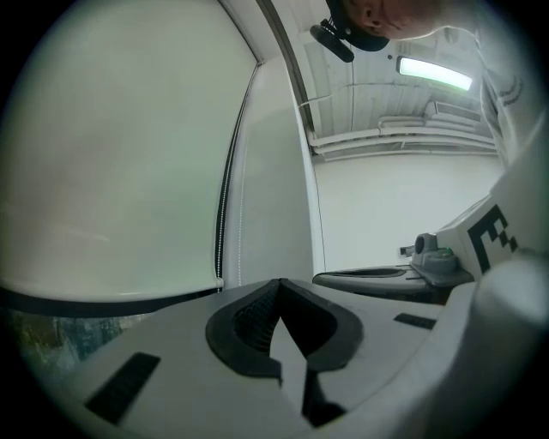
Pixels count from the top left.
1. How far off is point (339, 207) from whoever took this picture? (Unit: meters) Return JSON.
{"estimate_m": 1.597}
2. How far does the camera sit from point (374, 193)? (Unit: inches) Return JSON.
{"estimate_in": 58.5}
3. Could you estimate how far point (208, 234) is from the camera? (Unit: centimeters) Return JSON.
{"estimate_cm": 27.1}
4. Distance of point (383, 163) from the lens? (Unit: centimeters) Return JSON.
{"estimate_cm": 152.2}
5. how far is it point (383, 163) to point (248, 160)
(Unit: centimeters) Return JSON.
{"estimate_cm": 213.9}
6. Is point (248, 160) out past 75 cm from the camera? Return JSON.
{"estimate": false}
